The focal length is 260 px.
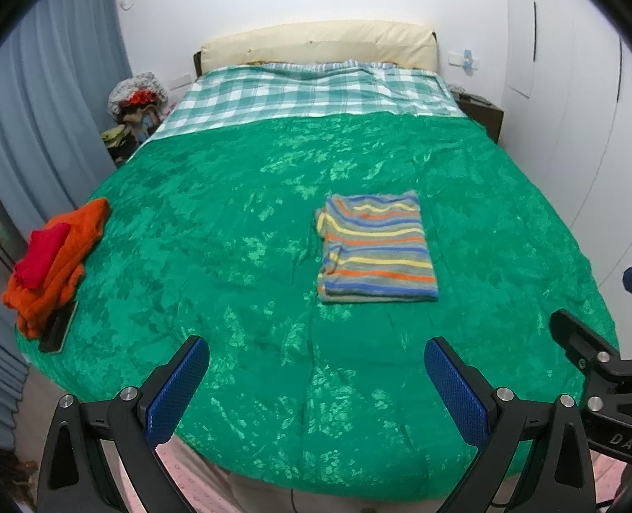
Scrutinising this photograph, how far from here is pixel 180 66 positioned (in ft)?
4.92

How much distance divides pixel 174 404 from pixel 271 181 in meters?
0.64

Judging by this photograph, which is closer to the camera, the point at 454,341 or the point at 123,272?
the point at 454,341

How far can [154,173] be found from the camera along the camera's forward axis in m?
0.84

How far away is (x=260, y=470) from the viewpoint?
234 mm

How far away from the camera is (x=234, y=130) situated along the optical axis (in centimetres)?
103.2

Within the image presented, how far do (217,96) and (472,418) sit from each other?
1.78 metres

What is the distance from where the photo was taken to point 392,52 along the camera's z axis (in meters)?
1.21

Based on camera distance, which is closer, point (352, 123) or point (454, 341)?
point (454, 341)

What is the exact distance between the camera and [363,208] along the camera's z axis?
0.52 meters

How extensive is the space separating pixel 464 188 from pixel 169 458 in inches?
31.05

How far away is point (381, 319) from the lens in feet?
1.21

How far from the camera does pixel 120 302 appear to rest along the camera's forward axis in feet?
1.40

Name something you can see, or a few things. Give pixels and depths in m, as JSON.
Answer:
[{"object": "shiny green patterned bedspread", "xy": [243, 204], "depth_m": 0.597}]

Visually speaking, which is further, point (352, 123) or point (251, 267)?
point (352, 123)

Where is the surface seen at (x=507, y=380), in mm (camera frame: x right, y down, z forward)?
(283, 181, 266)

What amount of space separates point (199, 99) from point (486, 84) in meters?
2.13

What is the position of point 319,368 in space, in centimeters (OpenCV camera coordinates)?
(0.6, 15.2, 32.7)
